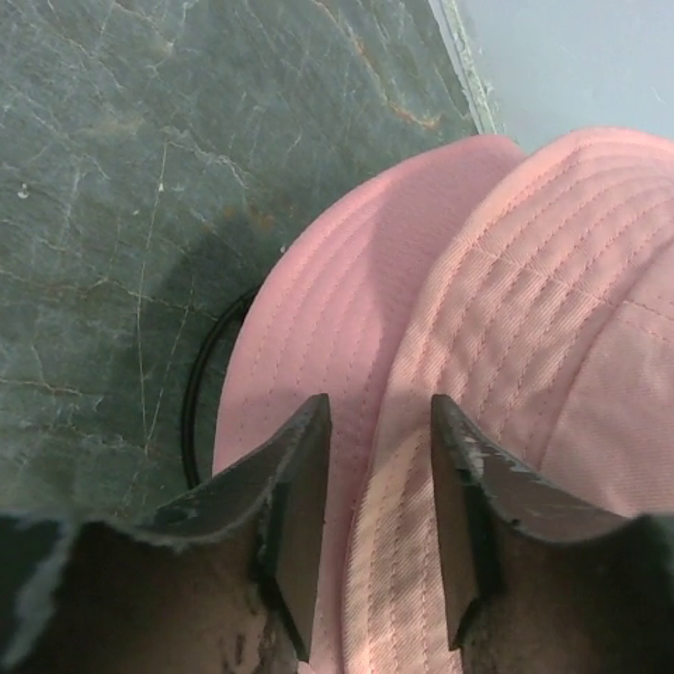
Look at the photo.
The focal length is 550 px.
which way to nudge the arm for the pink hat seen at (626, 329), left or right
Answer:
right
